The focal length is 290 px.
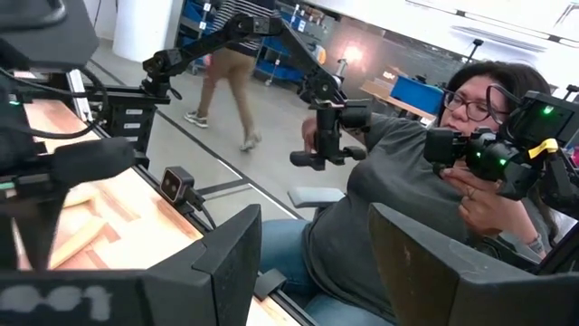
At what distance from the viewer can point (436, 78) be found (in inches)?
161.67

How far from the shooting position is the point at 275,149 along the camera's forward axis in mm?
3221

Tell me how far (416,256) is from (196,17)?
522.2 centimetres

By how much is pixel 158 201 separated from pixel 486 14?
4734mm

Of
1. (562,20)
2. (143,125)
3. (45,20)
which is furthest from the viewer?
(562,20)

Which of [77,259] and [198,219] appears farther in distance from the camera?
[198,219]

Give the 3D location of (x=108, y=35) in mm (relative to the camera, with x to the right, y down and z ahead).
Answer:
(-2556, -1812, 4041)

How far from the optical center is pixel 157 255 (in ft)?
1.24

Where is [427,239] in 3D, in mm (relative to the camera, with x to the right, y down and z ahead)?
(35, 19, 75)

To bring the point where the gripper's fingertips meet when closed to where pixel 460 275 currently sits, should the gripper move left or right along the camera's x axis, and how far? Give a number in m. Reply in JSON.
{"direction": "right", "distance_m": 0.024}

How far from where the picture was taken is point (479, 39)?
3.83 metres

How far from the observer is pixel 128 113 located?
795 millimetres

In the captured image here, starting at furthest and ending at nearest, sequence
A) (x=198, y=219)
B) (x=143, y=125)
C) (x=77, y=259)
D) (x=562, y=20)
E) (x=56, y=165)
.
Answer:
(x=562, y=20) > (x=143, y=125) > (x=198, y=219) > (x=77, y=259) > (x=56, y=165)

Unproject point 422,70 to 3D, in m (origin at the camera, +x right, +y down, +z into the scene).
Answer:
(1.877, -1.363, 4.155)

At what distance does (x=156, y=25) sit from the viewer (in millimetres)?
3823

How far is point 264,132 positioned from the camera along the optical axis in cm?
358.0

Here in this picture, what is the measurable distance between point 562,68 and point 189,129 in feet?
14.22

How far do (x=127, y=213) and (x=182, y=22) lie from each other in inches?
199.10

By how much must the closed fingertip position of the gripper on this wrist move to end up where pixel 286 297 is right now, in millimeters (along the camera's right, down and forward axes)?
(-17, 158, 284)

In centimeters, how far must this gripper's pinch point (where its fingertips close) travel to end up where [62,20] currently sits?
20.5

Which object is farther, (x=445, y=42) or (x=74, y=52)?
(x=445, y=42)

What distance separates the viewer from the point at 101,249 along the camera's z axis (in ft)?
1.17

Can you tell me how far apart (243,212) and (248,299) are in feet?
0.09

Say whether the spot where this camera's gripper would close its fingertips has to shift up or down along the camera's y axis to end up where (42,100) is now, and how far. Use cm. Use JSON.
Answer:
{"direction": "up", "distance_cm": 15.9}

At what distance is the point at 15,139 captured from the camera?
213mm

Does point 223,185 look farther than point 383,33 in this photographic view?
No

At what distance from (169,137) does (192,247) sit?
275.0cm
